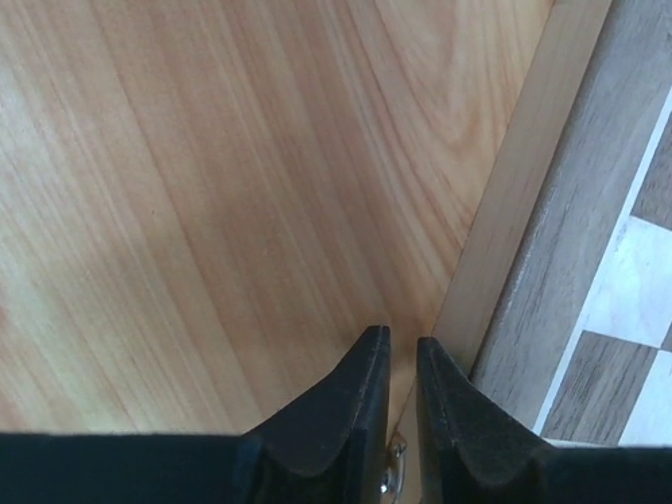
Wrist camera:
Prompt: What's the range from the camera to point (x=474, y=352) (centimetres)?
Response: Point (x=474, y=352) sits 13.6 cm from the camera.

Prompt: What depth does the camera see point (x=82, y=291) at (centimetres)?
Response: Looking through the camera, point (x=82, y=291) is about 12.6 cm away.

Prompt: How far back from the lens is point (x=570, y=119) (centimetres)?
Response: The depth of point (x=570, y=119) is 12.6 cm.

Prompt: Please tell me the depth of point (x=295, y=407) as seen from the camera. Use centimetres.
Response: Seen from the camera, point (x=295, y=407) lies at a depth of 9.4 cm.

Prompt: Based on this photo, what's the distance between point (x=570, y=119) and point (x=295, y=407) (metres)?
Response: The distance of point (x=570, y=119) from point (x=295, y=407) is about 0.086 m.

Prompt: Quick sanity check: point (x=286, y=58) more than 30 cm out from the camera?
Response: no

